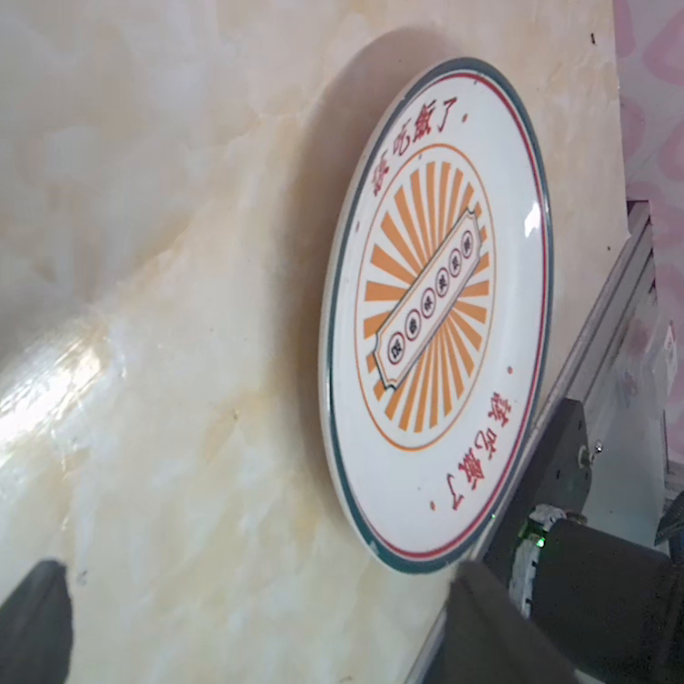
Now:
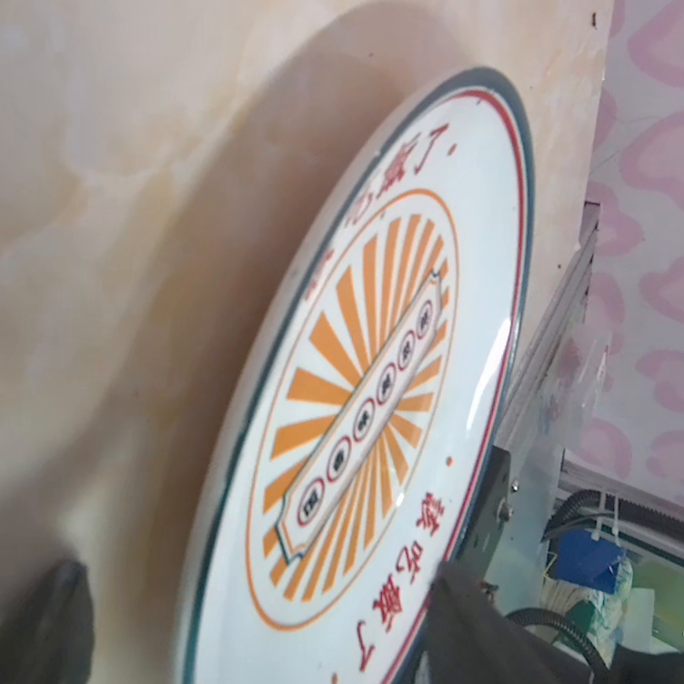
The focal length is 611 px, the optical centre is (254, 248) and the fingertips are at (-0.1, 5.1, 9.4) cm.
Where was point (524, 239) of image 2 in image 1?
[542, 188]
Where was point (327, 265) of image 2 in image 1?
[385, 177]
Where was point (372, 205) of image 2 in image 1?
[410, 146]
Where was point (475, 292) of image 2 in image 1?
[506, 233]
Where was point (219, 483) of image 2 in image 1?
[330, 296]
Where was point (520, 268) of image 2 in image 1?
[543, 216]
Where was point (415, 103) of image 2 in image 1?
[422, 75]
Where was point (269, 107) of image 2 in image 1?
[342, 88]
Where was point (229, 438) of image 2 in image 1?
[333, 267]
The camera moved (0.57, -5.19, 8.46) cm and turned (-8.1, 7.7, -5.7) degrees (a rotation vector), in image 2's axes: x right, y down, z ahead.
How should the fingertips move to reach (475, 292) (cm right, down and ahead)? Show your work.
Match in image 1: (506, 233)
Lens distortion: small
Without the rotation = (506, 233) rotated by (8.1, -7.7, 5.7) degrees = (421, 169)
Parallax in y = 169 - 292 = -123 px
Pixels from centre = 169 - 248 = -79 px
Depth = (focal length · move down - pixels from centre · move ahead) / parallax = (611 · (-5.19) - (-79) · 8.46) / (-123) = (-3171.09 - (-668.34)) / (-123) = -2502.75 / (-123) = 20.3 cm
Right of the camera = (x - centre x) · depth / focal length = (475 - 254) · 20.3 / 611 = 7.3 cm
Down from the camera = (y - centre y) · depth / focal length = (292 - 248) · 20.3 / 611 = 1.5 cm
From the fingertips = (right, down, depth) - fingertips = (7.3, 1.5, 20.3) - (-0.1, 5.1, 9.4) = (7.4, -3.6, 10.9) cm
Would closing now pinch that exact spot? no
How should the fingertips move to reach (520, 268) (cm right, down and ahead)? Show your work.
Match in image 1: (543, 216)
Lens distortion: small
Without the rotation = (543, 216) rotated by (8.1, -7.7, 5.7) degrees = (457, 156)
Parallax in y = 156 - 268 = -112 px
Pixels from centre = 156 - 248 = -92 px
Depth = (focal length · move down - pixels from centre · move ahead) / parallax = (611 · (-5.19) - (-92) · 8.46) / (-112) = (-3171.09 - (-778.32)) / (-112) = -2392.77 / (-112) = 21.4 cm
Right of the camera = (x - centre x) · depth / focal length = (520 - 254) · 21.4 / 611 = 9.3 cm
Down from the camera = (y - centre y) · depth / focal length = (268 - 248) · 21.4 / 611 = 0.7 cm
From the fingertips = (right, down, depth) - fingertips = (9.3, 0.7, 21.4) - (-0.1, 5.1, 9.4) = (9.4, -4.4, 12.0) cm
Would closing now pinch that exact spot? no
